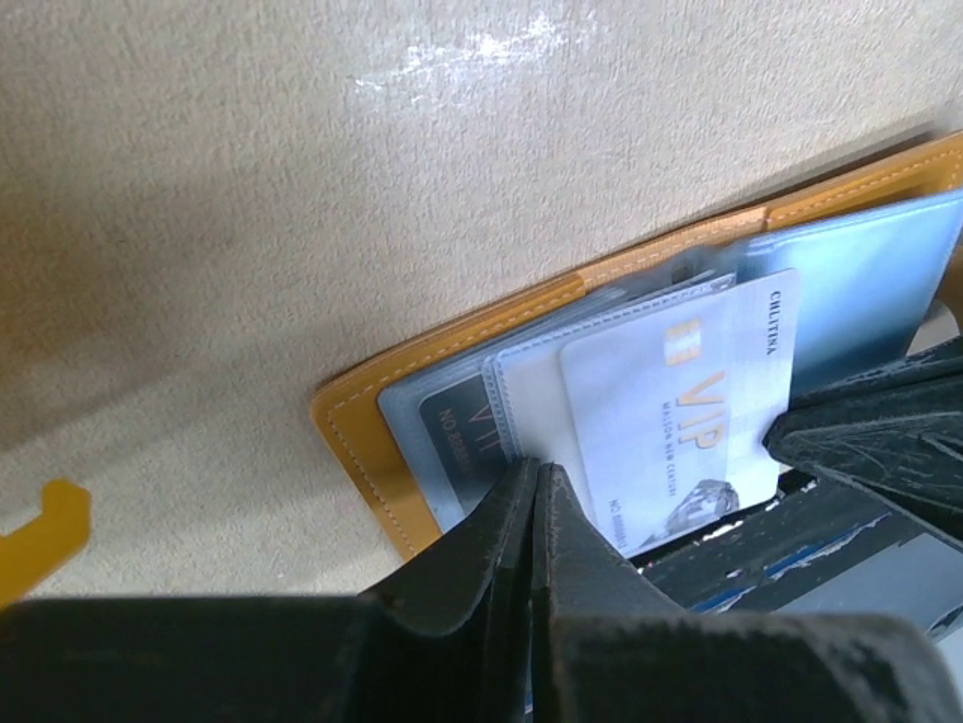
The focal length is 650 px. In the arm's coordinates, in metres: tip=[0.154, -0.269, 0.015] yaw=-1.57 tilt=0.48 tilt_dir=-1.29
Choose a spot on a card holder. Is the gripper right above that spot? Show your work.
Card holder: at (921, 172)
Where the gripper would land: (516, 440)
Error right in the image ≈ 0.102 m
Error up in the image ≈ 0.052 m
Image right, in the arm's axes = (cos(yaw), sin(yaw)) = (cos(-1.57), sin(-1.57)) = (0.001, -1.000)
Image up, in the arm's axes = (-sin(yaw), cos(yaw)) = (1.000, 0.001)
Move = error right × image right + error up × image up = 0.102 × (0.001, -1.000) + 0.052 × (1.000, 0.001) = (0.052, -0.102) m
Target = tip + move = (0.154, -0.269) + (0.052, -0.102) = (0.206, -0.371) m
Length of the move = √(0.052² + (-0.102)²) = 0.114 m
Lined up (within 0.02 m)? 0.114 ≥ 0.02, so no
